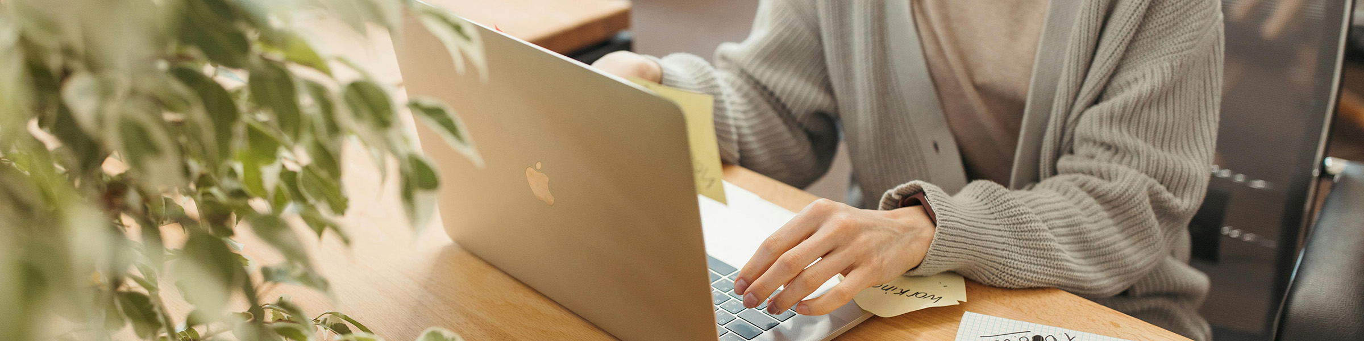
The distance from the camera to the handwritten note on paper @ (x=697, y=137) comes out to 72 centimetres.
From where the picture was taken, pixel (x=213, y=24) is about 37 centimetres away.
Pixel (x=1030, y=243) appears at a camera distance of 76 centimetres.
The range from the camera to pixel (x=1101, y=76) is 85 centimetres.
